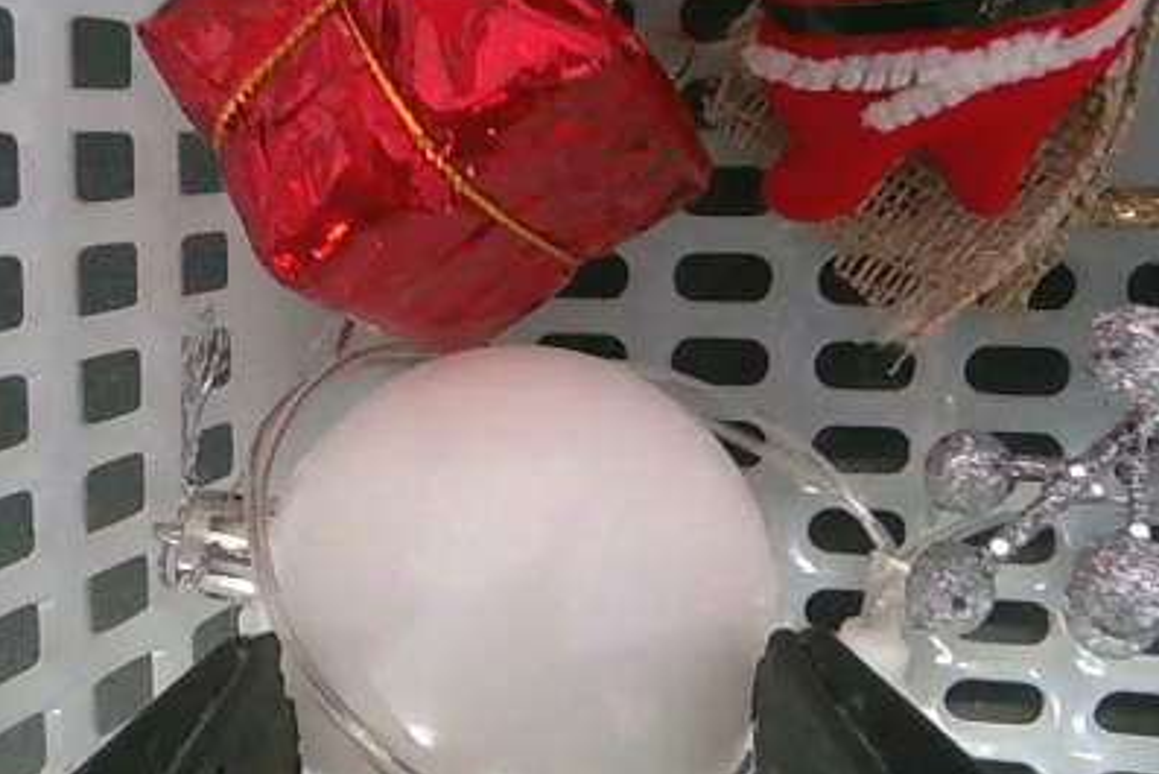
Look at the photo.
[request] Compared with the white ball, is the red gift box near x=445, y=18 down or up in the picture?
[reply] up
[request] Compared with 2.8cm, is the white ball wider? (yes/no)
[reply] yes
